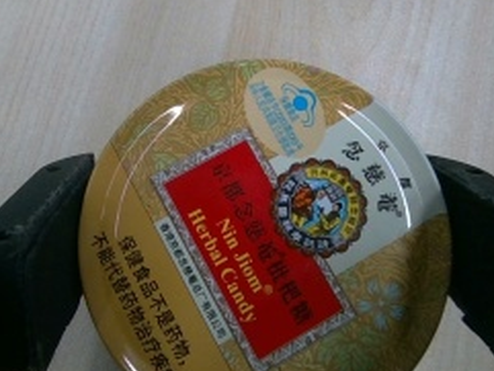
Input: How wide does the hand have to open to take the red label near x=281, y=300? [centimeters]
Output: 1.3 cm wide.
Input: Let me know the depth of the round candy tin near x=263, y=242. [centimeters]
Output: Roughly 7.6 cm.
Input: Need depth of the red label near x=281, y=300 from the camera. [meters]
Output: It's 0.075 m away.
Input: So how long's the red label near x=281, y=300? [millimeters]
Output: About 33 mm, I think.
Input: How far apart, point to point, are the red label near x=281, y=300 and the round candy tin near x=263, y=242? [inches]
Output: I'd say 0.4 in.
